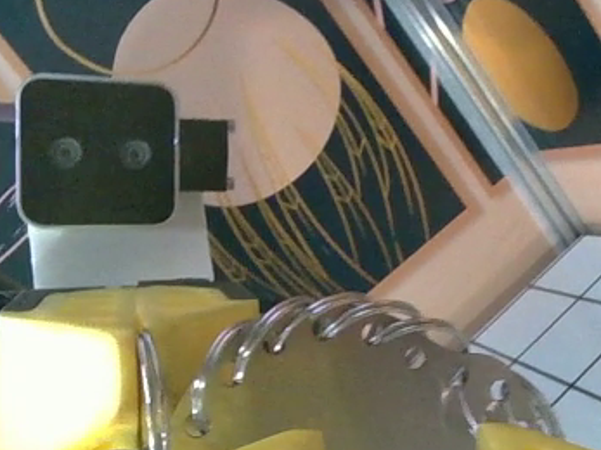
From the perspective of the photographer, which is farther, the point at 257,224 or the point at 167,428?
the point at 257,224

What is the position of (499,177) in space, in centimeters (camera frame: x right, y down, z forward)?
(25.7, -6.2, 85.9)

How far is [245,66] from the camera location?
2.581 ft

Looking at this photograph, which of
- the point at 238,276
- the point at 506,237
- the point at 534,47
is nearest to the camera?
the point at 534,47

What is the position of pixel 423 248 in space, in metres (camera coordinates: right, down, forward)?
(0.153, 0.029, 0.841)

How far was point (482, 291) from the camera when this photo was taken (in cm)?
85.9

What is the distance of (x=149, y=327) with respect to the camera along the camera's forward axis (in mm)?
122

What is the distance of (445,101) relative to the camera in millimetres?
838

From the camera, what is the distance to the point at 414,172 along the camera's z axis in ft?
2.738

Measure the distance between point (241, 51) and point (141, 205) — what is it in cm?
61.3

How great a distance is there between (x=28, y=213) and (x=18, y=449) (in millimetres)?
85

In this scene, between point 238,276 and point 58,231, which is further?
point 238,276

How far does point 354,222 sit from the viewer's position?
2.695 feet

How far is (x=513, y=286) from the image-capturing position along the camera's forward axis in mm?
837

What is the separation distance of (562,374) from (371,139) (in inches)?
13.97

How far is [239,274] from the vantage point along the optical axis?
79.5 centimetres

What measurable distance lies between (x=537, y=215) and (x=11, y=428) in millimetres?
821
